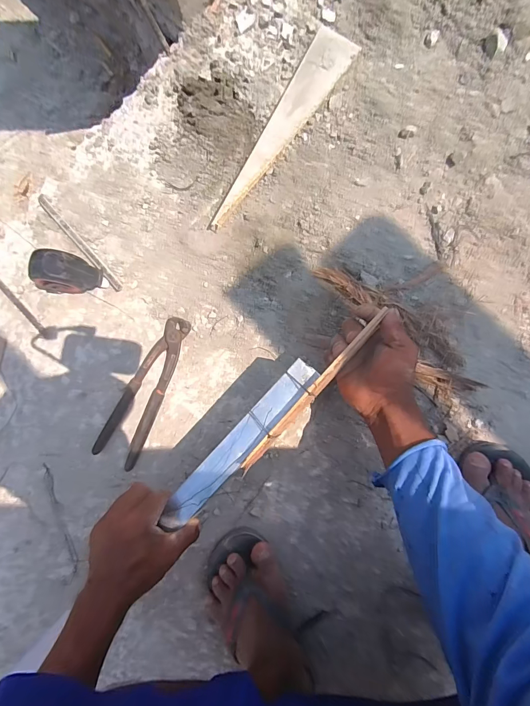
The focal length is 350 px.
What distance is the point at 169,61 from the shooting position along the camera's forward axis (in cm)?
51.1

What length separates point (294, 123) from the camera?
485 millimetres

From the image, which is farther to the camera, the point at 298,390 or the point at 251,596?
the point at 251,596

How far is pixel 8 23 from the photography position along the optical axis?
755mm

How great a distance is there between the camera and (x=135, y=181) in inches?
20.11

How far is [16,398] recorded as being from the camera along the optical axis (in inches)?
20.05

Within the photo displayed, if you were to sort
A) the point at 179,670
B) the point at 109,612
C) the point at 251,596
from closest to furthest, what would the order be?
the point at 109,612, the point at 251,596, the point at 179,670

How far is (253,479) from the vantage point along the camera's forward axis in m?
0.488

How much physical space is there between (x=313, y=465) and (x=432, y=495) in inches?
7.81

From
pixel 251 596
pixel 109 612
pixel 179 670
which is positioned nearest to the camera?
pixel 109 612

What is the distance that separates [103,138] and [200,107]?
154 mm

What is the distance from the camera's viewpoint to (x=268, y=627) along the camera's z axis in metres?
0.434

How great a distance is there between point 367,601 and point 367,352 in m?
0.343

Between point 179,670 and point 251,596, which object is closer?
point 251,596

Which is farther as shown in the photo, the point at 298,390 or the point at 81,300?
the point at 81,300

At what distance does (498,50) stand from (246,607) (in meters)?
0.828

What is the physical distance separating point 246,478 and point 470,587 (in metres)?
0.291

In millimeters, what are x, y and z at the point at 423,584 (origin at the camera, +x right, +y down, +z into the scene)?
(130, 190, 284)

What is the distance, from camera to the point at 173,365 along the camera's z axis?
1.586ft

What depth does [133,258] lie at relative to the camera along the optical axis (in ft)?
1.653

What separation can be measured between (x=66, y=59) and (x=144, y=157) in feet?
1.541

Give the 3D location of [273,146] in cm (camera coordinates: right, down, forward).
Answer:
(1.2, -28.8, 48.3)

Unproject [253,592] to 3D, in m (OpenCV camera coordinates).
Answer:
(-0.015, 0.310, 0.447)
